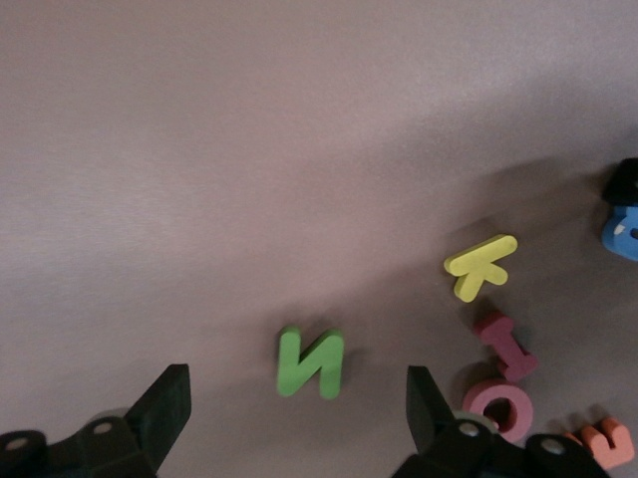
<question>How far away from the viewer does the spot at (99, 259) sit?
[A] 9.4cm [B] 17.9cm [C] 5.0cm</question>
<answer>[B]</answer>
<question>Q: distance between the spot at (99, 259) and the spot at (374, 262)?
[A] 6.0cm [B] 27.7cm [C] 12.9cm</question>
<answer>[C]</answer>
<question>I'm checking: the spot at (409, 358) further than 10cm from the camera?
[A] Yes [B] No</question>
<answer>[A]</answer>
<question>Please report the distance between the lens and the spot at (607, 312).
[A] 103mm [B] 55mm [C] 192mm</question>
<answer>[C]</answer>
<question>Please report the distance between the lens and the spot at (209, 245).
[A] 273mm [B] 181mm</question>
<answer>[B]</answer>
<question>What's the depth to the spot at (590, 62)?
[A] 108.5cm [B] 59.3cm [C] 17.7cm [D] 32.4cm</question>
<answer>[C]</answer>
